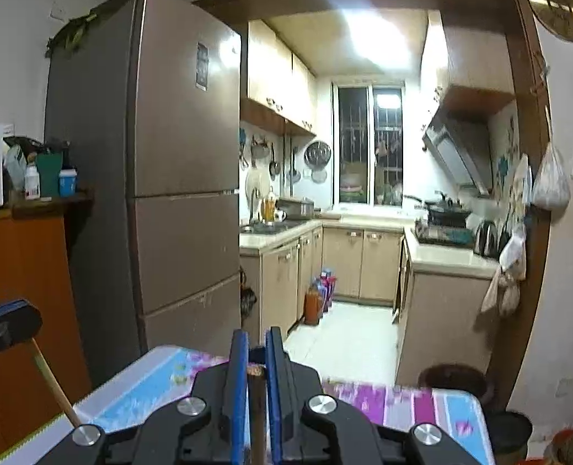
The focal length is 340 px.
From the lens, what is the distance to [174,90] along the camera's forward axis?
3.151 ft

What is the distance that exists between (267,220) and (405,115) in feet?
6.097

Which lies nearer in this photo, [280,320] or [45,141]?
[45,141]

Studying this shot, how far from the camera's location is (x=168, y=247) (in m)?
1.007

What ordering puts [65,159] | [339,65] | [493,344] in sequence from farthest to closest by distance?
[339,65] > [493,344] > [65,159]

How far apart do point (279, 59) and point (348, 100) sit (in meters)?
1.290

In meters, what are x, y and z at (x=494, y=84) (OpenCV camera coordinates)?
(1.030, -0.739, 1.314)

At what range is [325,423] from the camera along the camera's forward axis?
71mm

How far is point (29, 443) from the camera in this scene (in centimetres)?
36.9

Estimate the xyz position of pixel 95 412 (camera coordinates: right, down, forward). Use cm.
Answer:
(-35.9, 33.9, 49.9)

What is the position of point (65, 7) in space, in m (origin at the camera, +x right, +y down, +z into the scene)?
(-0.949, -1.054, 1.027)

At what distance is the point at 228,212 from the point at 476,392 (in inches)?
55.91

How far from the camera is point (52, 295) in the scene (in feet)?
2.790

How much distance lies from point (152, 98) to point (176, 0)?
15.23 inches

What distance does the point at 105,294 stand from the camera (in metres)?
0.982

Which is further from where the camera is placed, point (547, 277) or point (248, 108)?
point (248, 108)

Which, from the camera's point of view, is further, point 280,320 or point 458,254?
point 280,320

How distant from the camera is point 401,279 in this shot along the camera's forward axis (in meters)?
2.388

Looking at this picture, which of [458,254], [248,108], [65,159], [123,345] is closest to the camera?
[65,159]

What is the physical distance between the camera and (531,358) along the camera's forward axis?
3.731 ft

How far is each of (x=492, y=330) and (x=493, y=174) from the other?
98.6cm

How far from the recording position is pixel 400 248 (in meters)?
2.963

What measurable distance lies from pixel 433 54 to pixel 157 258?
2.016 m
